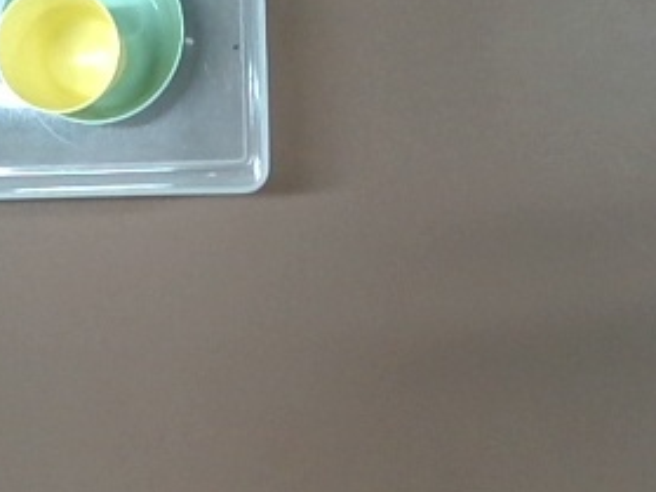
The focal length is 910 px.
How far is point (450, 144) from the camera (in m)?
0.636
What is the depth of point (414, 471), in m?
0.676
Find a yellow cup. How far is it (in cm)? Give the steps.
Location: (55, 48)
Edges: (12, 2), (104, 93)
Size in pixels = sqrt((104 - 12)**2 + (93 - 2)**2) = 129 px
Physical size ~ 7.6 cm
Depth = focal length * physical size / size in pixels = 910 * 7.6 / 129 = 53.6 cm
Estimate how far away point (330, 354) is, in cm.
66.2
